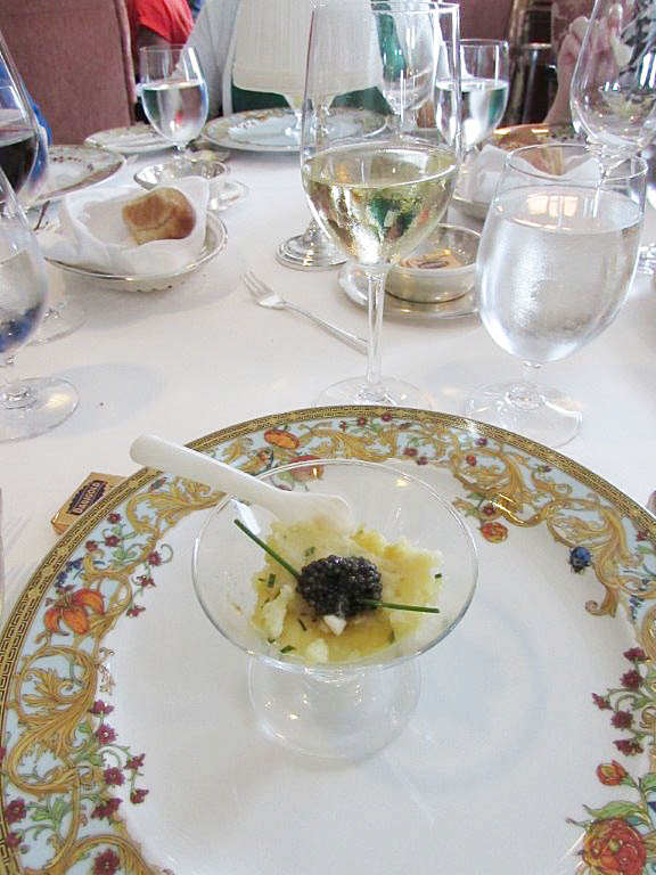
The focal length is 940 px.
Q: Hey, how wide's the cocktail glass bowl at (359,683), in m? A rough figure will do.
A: That'd be about 0.10 m.
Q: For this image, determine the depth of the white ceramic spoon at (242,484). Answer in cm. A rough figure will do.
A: 35 cm.
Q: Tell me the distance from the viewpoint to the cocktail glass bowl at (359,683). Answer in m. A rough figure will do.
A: 0.33 m, roughly.
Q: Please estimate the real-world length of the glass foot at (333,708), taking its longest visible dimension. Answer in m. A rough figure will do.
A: Probably 0.05 m.
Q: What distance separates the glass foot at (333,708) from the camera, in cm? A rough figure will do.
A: About 32 cm.
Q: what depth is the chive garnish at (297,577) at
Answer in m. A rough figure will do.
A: Approximately 0.33 m.
